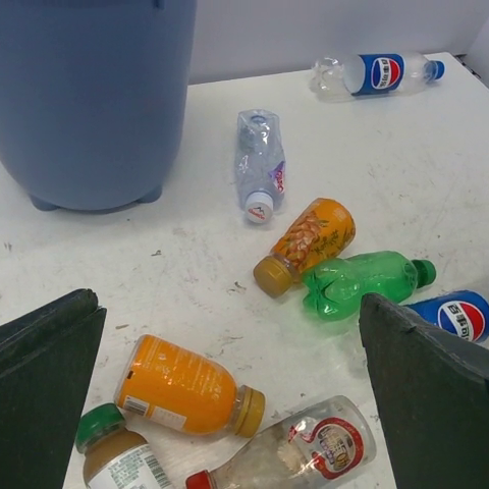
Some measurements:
If the photo were a map with north at the top, would the blue-capped bottle at (358, 75) be north of the green bottle at (381, 272)?
A: yes B: no
A: yes
To nest the green cap at (103, 420) onto the orange bottle at (177, 389), which horizontal direction must the green cap at (103, 420) move as the camera sees it: left or right?
A: left B: right
B: right
To pass between the orange bottle at (177, 389) and the blue-capped bottle at (358, 75) without going around either, which side of the orange bottle at (177, 389) should the fingers skim past, right or left?
A: right B: left
A: right
If the blue-capped bottle at (358, 75) and the orange bottle at (177, 389) were towed in a line straight toward the camera, would the blue-capped bottle at (358, 75) be in front?
A: no B: yes
A: no
If objects are stored in an array ordered by image column, with index 0 at the left, which gets index 0: the blue-capped bottle at (358, 75) or the green cap at (103, 420)?
A: the green cap B: the blue-capped bottle
A: the green cap
